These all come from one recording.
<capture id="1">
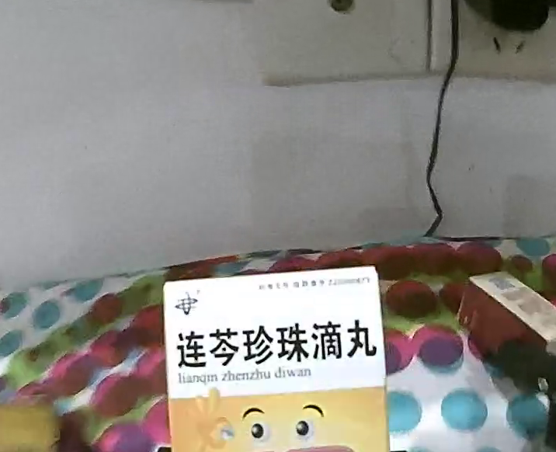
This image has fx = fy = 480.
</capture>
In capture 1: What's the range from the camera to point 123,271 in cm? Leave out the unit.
32.1
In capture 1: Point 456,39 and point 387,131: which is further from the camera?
point 387,131
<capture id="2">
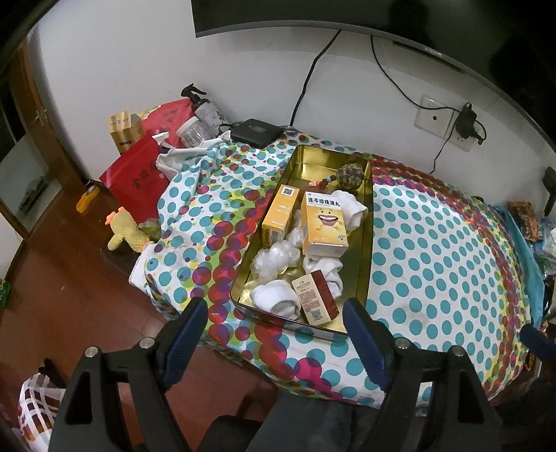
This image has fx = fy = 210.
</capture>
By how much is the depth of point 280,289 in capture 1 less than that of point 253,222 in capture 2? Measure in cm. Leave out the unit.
24.8
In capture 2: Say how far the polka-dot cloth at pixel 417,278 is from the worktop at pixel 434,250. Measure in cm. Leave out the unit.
8.0
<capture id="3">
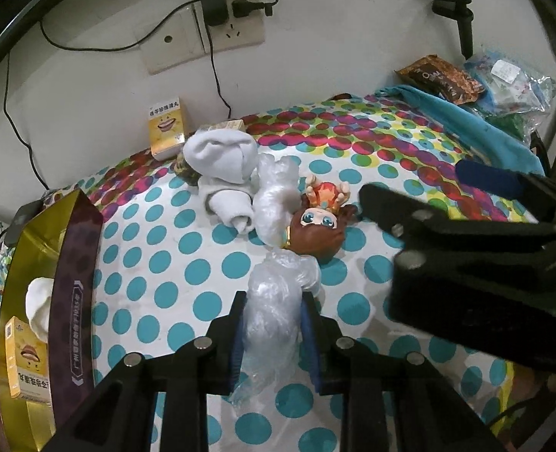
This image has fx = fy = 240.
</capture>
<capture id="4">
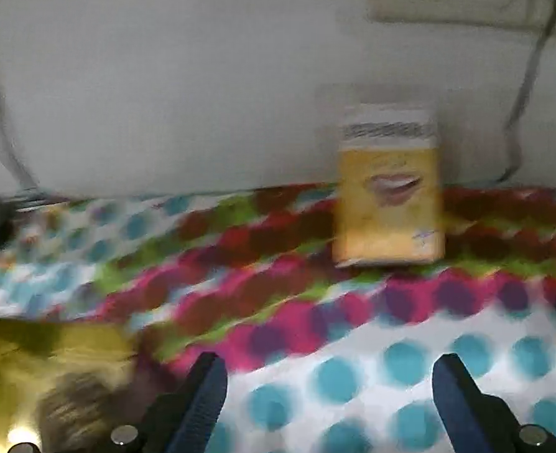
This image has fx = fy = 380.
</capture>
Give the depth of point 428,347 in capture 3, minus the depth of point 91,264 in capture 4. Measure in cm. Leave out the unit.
-13.1
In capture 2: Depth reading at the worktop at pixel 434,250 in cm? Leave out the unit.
31.2
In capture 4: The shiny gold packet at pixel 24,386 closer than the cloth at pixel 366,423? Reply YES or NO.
NO.
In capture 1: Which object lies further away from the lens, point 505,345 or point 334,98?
point 334,98
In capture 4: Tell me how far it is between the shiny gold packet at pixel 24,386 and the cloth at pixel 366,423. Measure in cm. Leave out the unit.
21.4
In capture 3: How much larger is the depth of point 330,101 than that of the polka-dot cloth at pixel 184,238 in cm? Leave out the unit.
13.6
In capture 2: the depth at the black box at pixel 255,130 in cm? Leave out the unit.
49.0
